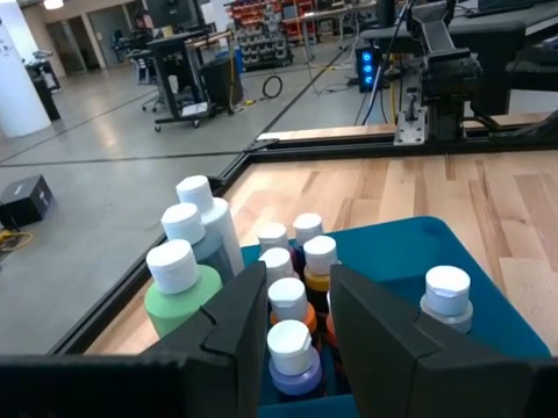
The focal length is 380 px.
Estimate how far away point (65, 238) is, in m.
2.595
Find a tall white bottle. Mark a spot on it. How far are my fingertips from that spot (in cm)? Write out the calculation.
Where the fingertips would meet: pixel (298, 278), depth ≈ 11.0 cm
Tall white bottle: pixel (194, 191), depth ≈ 30.4 cm
Ahead = object depth − fingertip depth = 30.4 − 11.0 = 19.4 cm
Right of the fingertips ≈ -6.6 cm
Down from the fingertips ≈ -3.6 cm
Total distance = √(ahead² + right² + down²) = √(19.4² + (-6.6)² + (-3.6)²) = 20.8 cm
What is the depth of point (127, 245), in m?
2.350
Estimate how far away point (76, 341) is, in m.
0.394
